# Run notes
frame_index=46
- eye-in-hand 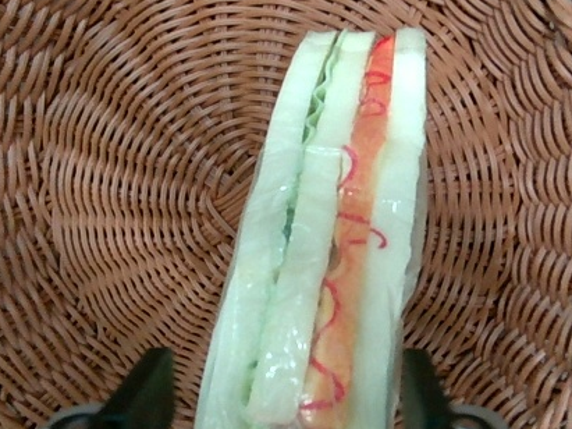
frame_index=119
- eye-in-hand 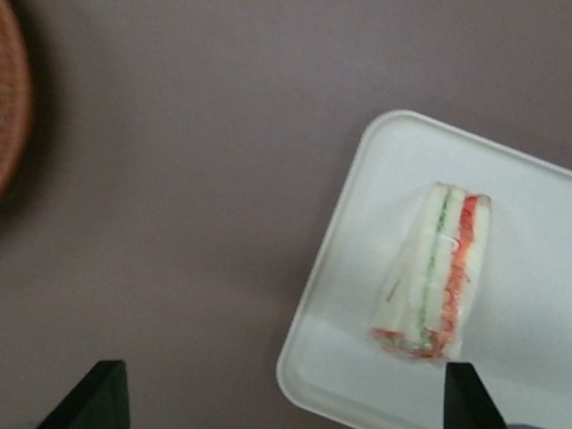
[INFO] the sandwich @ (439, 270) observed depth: 38.2 centimeters.
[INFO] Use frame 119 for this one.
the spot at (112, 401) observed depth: 14.4 centimeters.
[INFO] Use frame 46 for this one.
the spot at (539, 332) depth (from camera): 20.2 centimeters.
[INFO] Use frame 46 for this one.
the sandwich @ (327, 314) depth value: 14.0 centimeters.
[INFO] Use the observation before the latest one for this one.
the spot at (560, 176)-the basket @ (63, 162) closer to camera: The spot at (560, 176).
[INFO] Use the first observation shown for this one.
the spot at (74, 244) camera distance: 26.8 centimeters.
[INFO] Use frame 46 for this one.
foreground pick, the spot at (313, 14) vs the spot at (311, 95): The spot at (311, 95).
